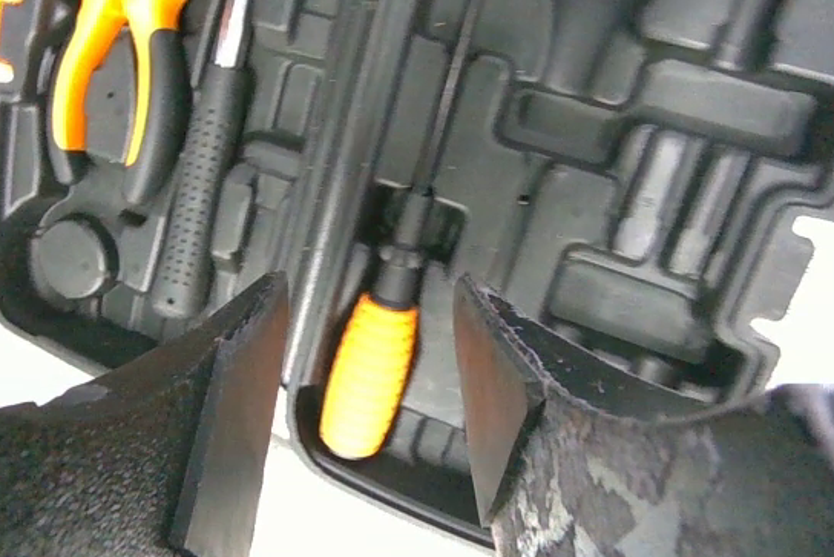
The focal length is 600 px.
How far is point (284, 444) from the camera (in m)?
0.258
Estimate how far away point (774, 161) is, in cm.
18.2
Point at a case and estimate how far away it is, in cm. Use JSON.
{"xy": [653, 112], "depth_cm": 18.9}
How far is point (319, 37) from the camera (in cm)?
21.1
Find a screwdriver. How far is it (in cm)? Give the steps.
Pixel: (180, 289)
Opposite edges: (204, 75), (248, 85)
Span in pixels = √((248 − 204)² + (85 − 75)²) = 45 px
True span ≈ 1.7 cm
Distance = focal length × true span / span in pixels = 600 × 1.7 / 45 = 22.7 cm
